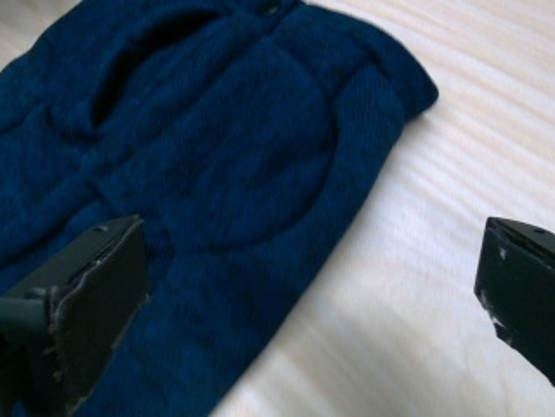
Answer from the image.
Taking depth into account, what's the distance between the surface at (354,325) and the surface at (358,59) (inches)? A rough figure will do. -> 4 inches
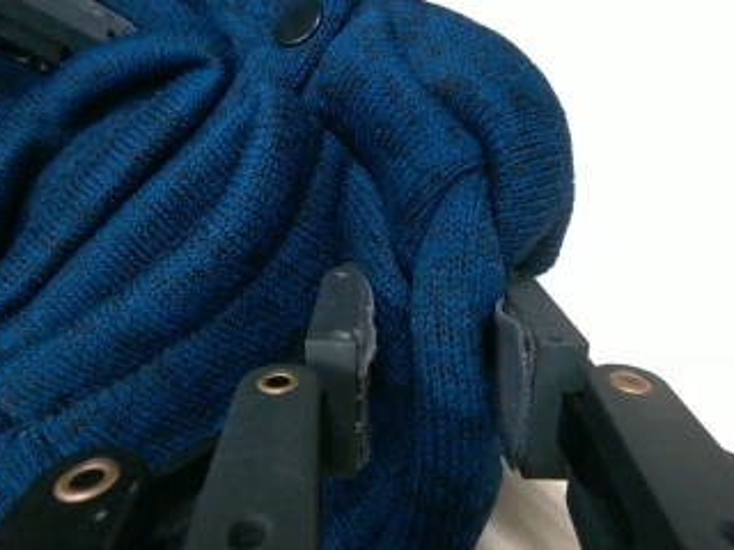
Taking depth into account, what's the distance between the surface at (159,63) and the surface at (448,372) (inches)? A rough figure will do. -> 3 inches
